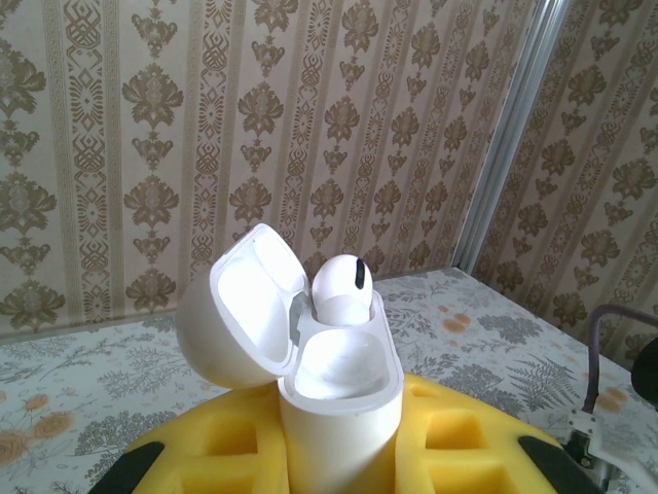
est. distance the seated bud located at [341, 291] to the patterned wall located at [155, 154]	50 cm.
pixel [53, 138] z distance from camera	45 cm.
viewer distance to the patterned wall located at [155, 154]	51 cm.
the seated bud located at [341, 291] z distance from camera	8 cm.
